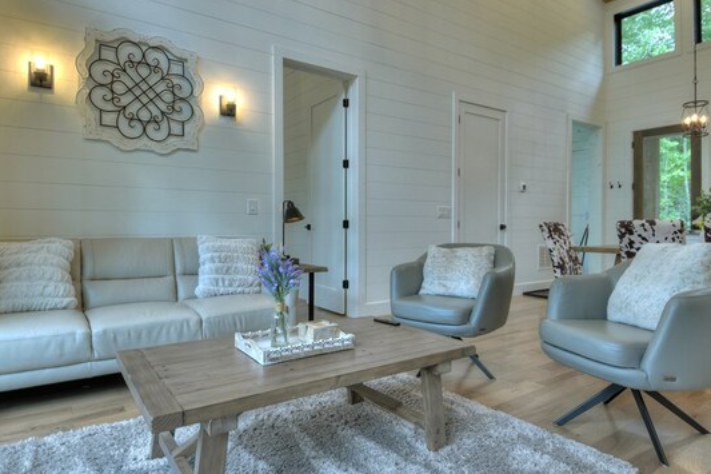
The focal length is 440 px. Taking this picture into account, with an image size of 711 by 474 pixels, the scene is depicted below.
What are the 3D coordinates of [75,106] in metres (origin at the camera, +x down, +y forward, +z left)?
(-0.92, 2.98, 1.97)

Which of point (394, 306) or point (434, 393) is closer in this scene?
point (434, 393)

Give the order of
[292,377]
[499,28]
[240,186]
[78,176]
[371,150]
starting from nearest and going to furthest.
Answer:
1. [292,377]
2. [78,176]
3. [240,186]
4. [371,150]
5. [499,28]

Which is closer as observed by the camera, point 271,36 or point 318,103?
point 271,36

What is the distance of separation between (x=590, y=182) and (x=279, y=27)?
5955 mm

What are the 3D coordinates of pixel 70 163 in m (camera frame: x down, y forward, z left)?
(-0.52, 3.00, 2.01)

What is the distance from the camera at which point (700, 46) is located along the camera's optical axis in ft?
20.7

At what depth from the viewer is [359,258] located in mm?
4452

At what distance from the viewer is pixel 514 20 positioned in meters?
5.90

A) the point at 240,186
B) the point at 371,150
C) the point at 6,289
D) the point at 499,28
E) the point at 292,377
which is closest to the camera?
the point at 292,377

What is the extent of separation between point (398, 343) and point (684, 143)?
674 centimetres

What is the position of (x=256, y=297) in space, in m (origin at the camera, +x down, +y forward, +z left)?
(0.43, 3.13, 0.71)

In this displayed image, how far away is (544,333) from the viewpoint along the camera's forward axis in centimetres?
238

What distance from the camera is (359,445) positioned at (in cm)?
194

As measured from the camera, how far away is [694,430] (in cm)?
220

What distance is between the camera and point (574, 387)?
273 centimetres

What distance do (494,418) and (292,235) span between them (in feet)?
12.8

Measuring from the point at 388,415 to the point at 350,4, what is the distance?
385 cm

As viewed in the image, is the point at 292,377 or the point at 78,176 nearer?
the point at 292,377

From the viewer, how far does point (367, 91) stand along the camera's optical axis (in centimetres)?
449

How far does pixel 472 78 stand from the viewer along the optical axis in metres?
5.43

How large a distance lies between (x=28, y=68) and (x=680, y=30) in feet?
26.3

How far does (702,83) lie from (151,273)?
24.6 feet
